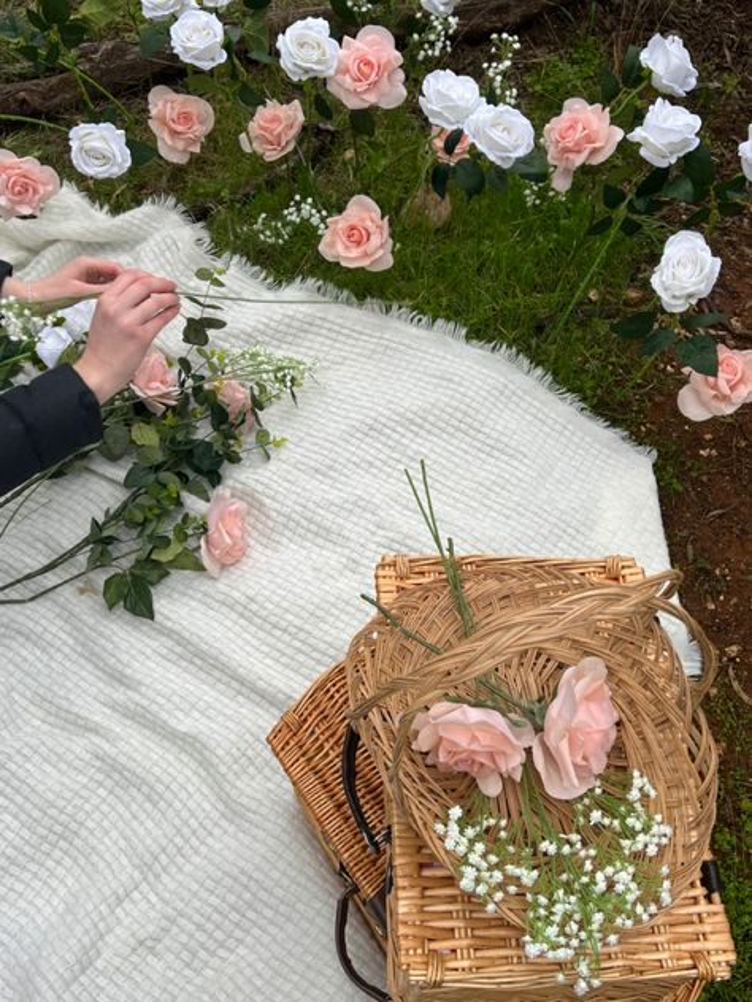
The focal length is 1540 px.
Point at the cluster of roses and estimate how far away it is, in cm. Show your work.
Pixel: (514, 734)
Opposite edges: (416, 750), (616, 723)
Span in pixels = √((616 − 416)² + (750 − 723)²) = 202 px
Physical span ≈ 17.4 cm
Depth = focal length × physical span ÷ span in pixels = 1540 × 17.4 ÷ 202 = 132.7 cm
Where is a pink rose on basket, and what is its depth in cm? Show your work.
Pixel: (576, 731)
Opposite edges: (560, 799), (594, 658)
Span in pixels = √((594 − 560)² + (799 − 658)²) = 145 px
Physical span ≈ 12.5 cm
Depth = focal length × physical span ÷ span in pixels = 1540 × 12.5 ÷ 145 = 132.8 cm
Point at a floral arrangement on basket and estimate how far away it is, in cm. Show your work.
Pixel: (538, 745)
Opposite edges: (410, 479), (648, 921)
Span in pixels = √((648 − 410)² + (921 − 479)²) = 502 px
Physical span ≈ 44.3 cm
Depth = focal length × physical span ÷ span in pixels = 1540 × 44.3 ÷ 502 = 135.9 cm
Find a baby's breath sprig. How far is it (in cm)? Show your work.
Pixel: (568, 869)
Opposite edges: (445, 845), (670, 883)
Span in pixels = √((670 − 445)² + (883 − 845)²) = 228 px
Physical span ≈ 19.7 cm
Depth = focal length × physical span ÷ span in pixels = 1540 × 19.7 ÷ 228 = 133.1 cm
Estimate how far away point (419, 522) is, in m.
1.974
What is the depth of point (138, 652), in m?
1.877
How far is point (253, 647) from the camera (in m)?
1.880
